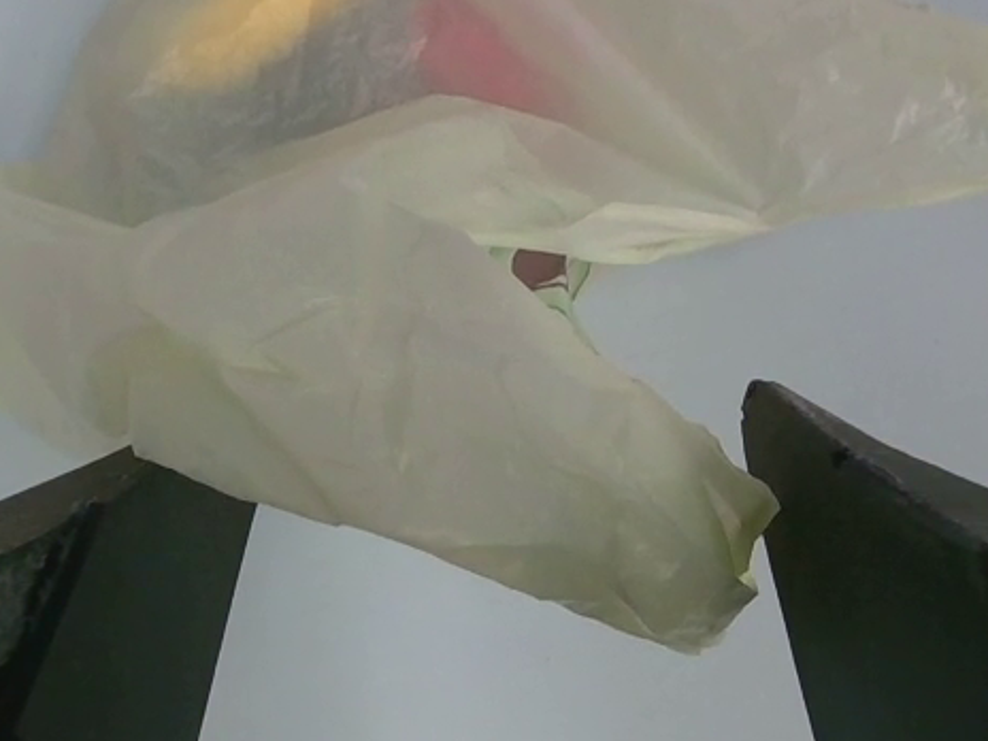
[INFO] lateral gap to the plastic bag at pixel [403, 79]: Left by 44 millimeters
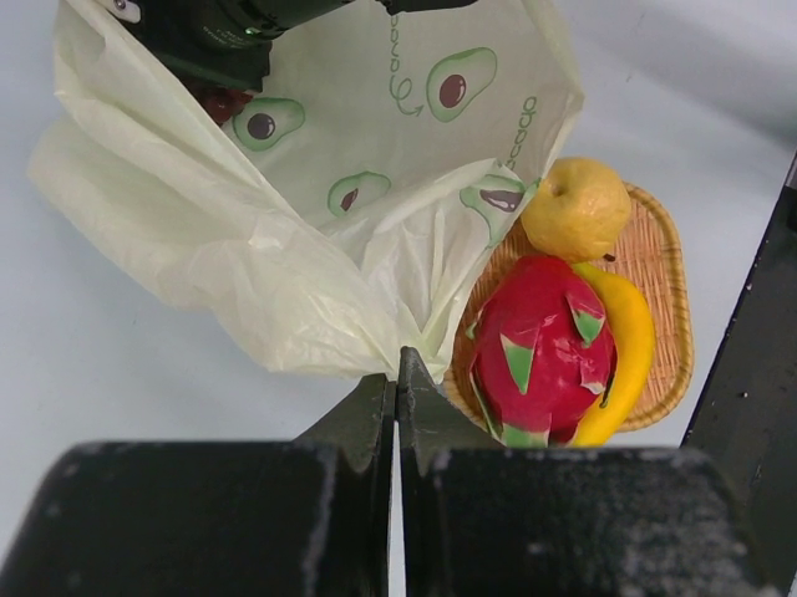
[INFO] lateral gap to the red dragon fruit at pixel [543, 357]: Right by 88 millimeters
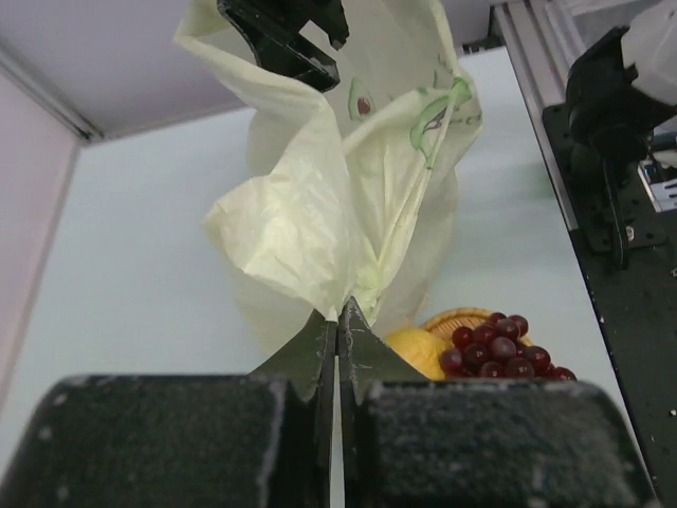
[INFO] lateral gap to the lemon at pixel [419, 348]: Right by 67 millimeters
